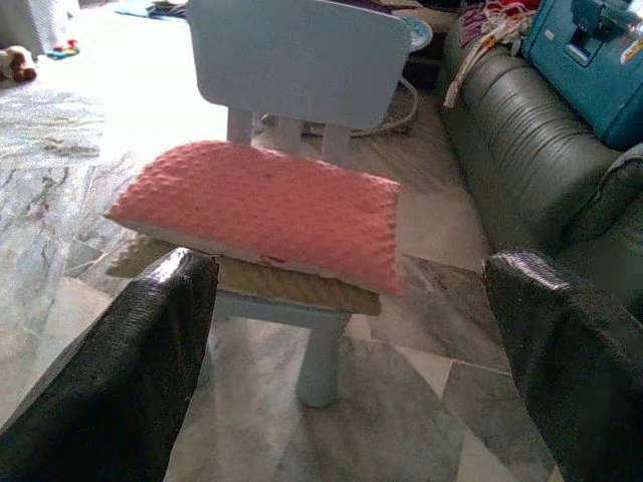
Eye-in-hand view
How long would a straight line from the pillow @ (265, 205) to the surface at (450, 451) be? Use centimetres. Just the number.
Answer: 61.5
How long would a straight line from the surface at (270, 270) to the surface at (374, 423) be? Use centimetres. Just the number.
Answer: 43.4
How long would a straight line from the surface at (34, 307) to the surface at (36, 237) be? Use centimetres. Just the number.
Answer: 23.6
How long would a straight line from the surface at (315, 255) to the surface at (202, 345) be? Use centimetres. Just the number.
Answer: 47.8
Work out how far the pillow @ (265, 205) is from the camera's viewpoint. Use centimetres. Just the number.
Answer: 60.3
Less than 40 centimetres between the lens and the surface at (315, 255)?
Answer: no
